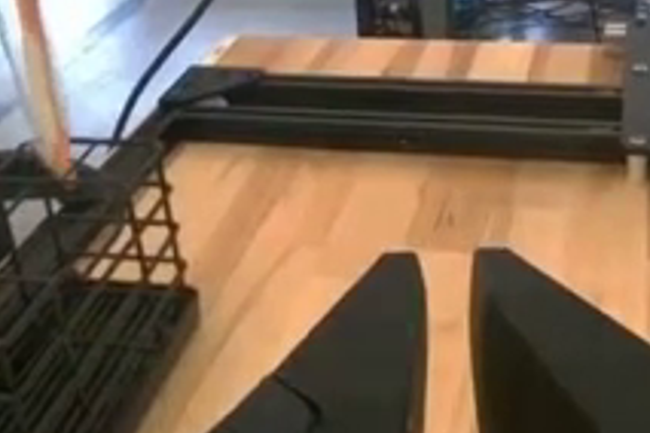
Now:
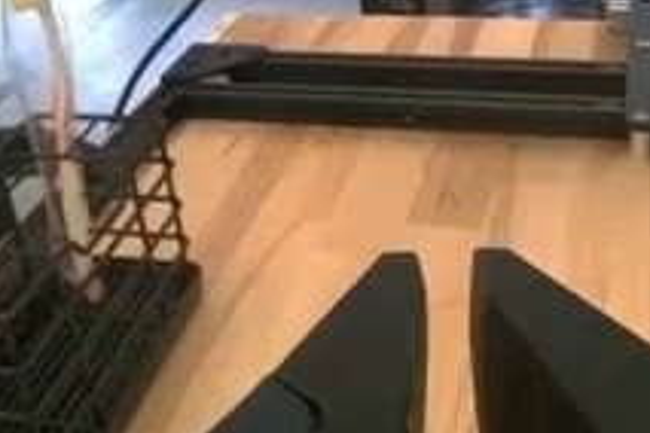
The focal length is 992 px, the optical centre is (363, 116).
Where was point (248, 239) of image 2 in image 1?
[246, 263]
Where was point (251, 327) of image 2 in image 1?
[249, 350]
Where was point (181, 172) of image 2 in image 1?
[178, 195]
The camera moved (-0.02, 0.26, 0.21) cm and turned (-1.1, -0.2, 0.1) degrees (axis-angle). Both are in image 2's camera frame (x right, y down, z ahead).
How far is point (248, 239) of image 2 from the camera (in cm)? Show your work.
Match in image 1: (246, 263)
Lens distortion: small
With the camera's turn undone = (246, 263) rotated by (1.1, 0.2, -0.1) degrees = (250, 244)
Shift in y = 244 - 239 = 5 px, too small to triangulate
Depth: about 54.3 cm
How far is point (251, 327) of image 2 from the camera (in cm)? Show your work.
Match in image 1: (249, 350)
Lens distortion: small
With the camera's turn undone = (249, 350) rotated by (1.1, 0.2, -0.1) degrees = (253, 330)
Shift in y = 330 - 327 = 3 px, too small to triangulate
Depth: about 47.6 cm
